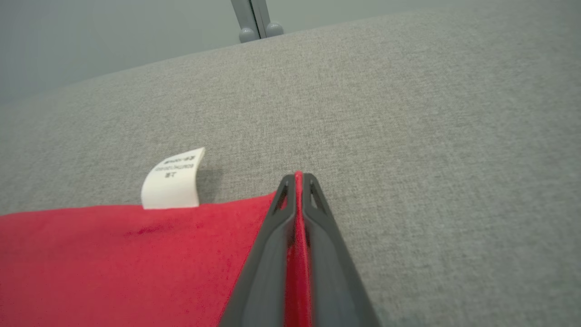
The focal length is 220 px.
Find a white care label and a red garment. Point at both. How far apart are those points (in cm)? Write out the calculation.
White care label: pixel (168, 189), depth ≈ 11.0 cm
Red garment: pixel (114, 265), depth ≈ 10.1 cm
Gap across the image ≈ 4.0 cm
Depth gap = 11.0 − 10.1 = 0.9 cm
Total distance = √(gap across the image² + depth gap²) = √(4.0² + 0.9²) = 4.1 cm
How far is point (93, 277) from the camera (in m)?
0.10
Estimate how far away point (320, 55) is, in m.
0.18
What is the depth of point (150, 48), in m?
0.56
